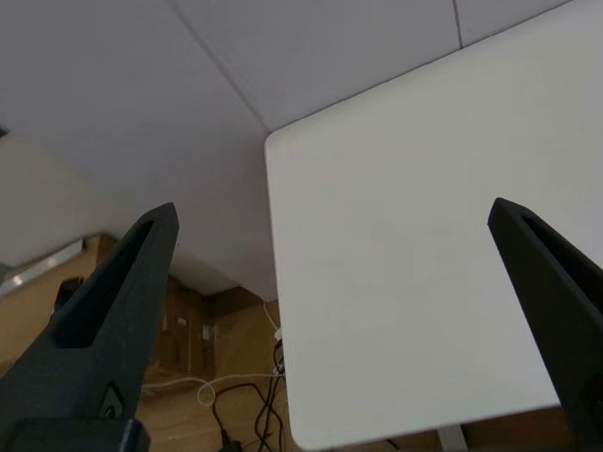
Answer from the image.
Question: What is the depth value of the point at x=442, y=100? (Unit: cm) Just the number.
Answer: 72.2

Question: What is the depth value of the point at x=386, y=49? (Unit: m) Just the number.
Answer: 0.742

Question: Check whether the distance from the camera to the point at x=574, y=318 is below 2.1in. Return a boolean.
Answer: false

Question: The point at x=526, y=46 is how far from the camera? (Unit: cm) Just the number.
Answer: 69.8

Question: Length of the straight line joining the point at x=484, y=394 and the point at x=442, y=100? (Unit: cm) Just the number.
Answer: 48.1

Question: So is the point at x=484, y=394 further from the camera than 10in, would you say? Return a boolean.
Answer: true

